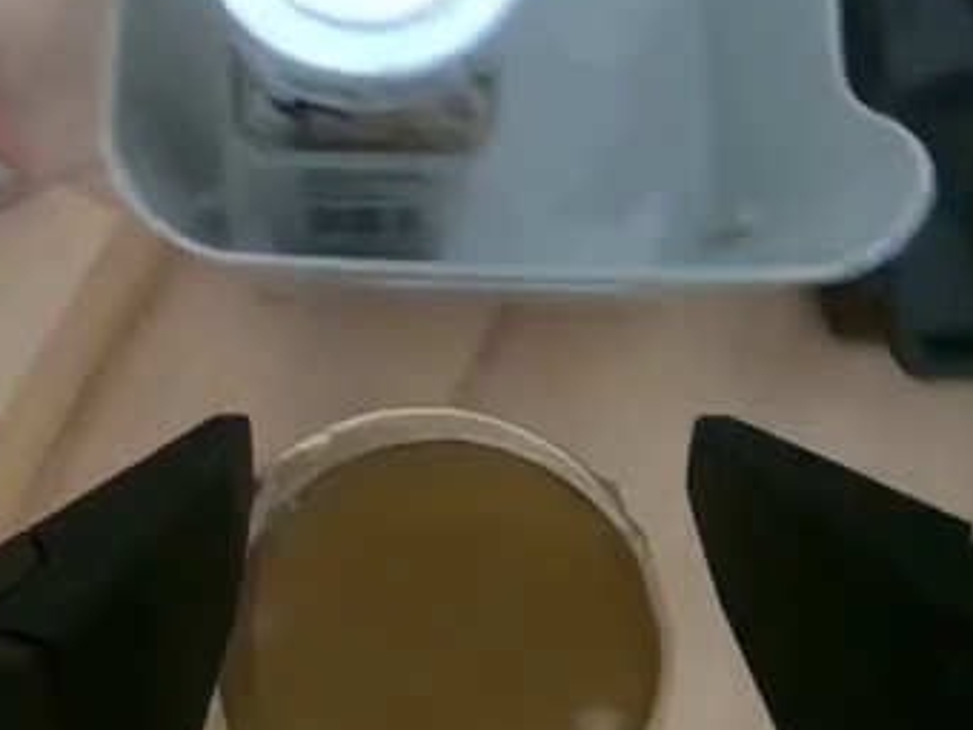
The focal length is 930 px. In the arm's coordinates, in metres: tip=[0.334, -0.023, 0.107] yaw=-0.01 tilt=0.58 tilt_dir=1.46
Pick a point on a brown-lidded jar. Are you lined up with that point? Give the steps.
Brown-lidded jar: pixel (447, 625)
Where the gripper would land: (473, 467)
Gap right in the picture ≈ -0.004 m
Gap up in the picture ≈ -0.019 m
Picture right, in the arm's axes = (cos(yaw), sin(yaw)) = (cos(-0.01), sin(-0.01)) = (1.000, -0.010)
Picture up, in the arm's axes = (-sin(yaw), cos(yaw)) = (0.010, 1.000)
Move = gap right × picture right + gap up × picture up = -0.004 × (1.000, -0.010) + (-0.019) × (0.010, 1.000) = (-0.004, -0.019) m
Goal = tip + move = (0.334, -0.023) + (-0.004, -0.019) = (0.330, -0.042) m
Length of the move = √((-0.004)² + (-0.019)²) = 0.019 m
Lined up (within 0.02 m)? 0.019 < 0.02, so yes
